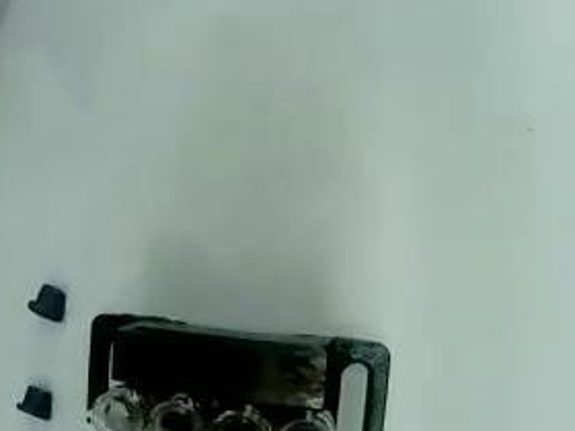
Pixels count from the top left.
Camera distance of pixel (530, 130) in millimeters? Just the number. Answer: 207
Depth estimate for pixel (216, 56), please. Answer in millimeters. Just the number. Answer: 221
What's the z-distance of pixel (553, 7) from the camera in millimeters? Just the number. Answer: 226
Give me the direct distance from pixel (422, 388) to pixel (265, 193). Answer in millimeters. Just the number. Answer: 116
